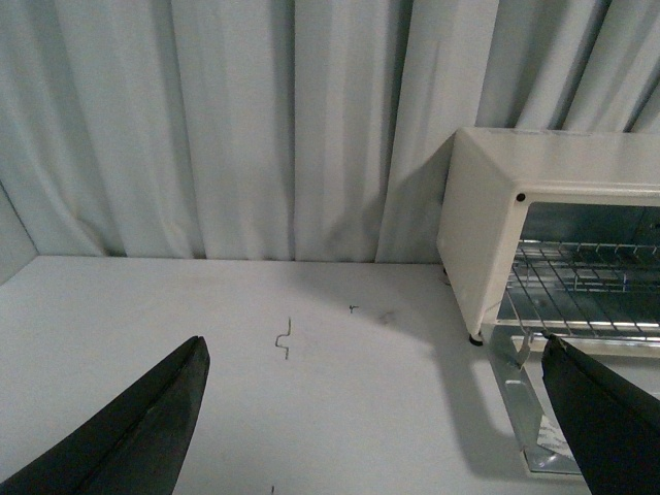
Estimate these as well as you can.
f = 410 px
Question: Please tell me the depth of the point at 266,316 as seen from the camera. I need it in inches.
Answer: 20.0

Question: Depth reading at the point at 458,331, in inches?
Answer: 19.1

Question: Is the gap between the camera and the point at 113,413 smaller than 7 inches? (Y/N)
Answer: Y

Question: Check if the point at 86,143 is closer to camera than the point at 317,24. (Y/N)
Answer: N

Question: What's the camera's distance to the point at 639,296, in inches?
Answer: 19.0

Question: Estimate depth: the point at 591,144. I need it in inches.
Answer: 17.8

